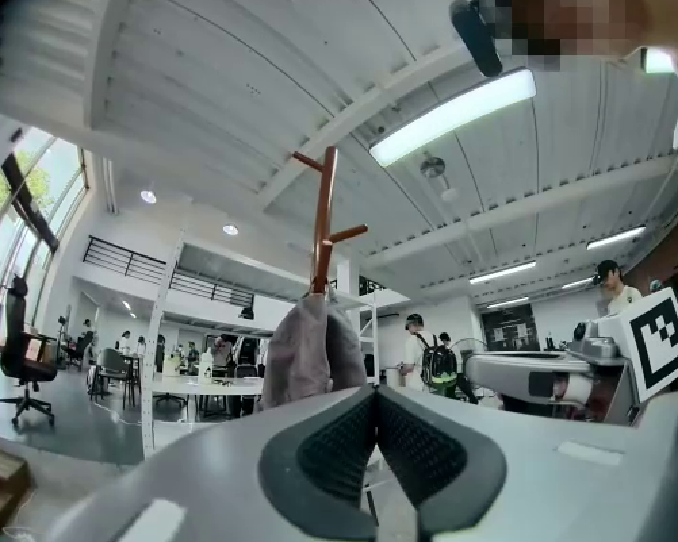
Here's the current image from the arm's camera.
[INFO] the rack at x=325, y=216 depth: 0.42 meters
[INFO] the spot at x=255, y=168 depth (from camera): 1.91 meters
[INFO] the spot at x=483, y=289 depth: 3.80 meters
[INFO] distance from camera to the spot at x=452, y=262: 3.31 meters
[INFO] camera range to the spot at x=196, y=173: 1.91 meters
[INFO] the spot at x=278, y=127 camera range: 1.53 meters
